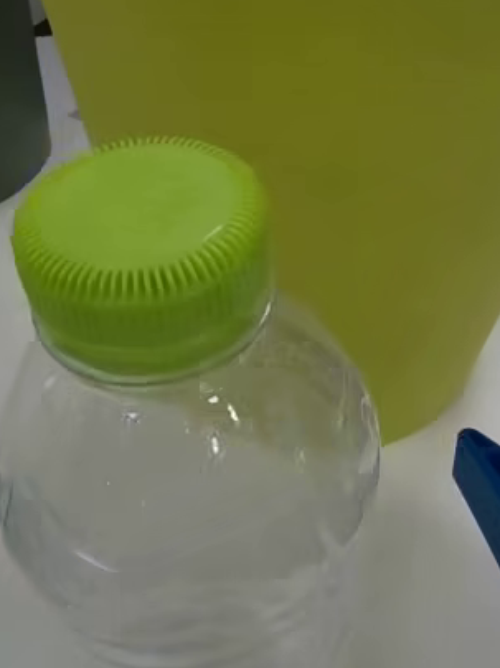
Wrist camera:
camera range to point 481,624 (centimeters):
23.8
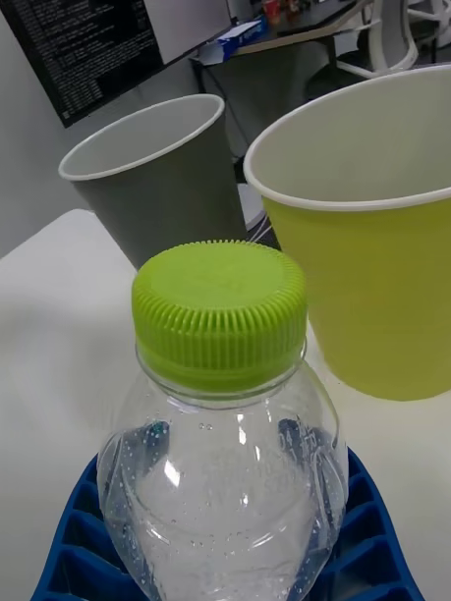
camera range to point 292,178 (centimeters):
35.1
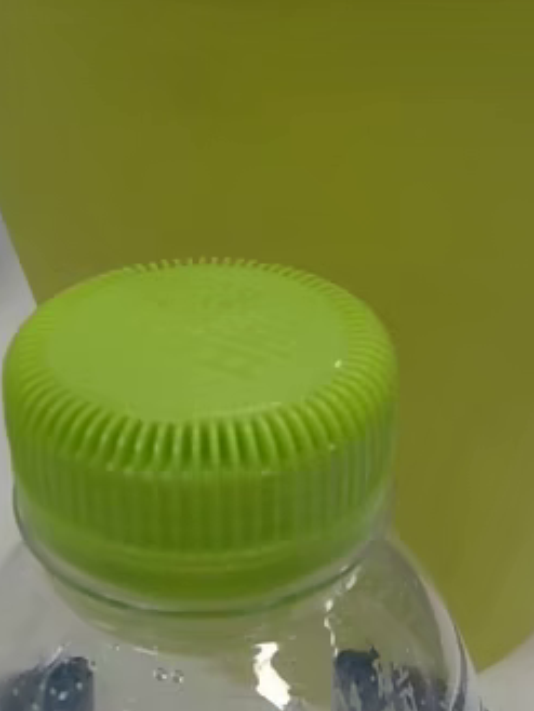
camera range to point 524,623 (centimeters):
25.0
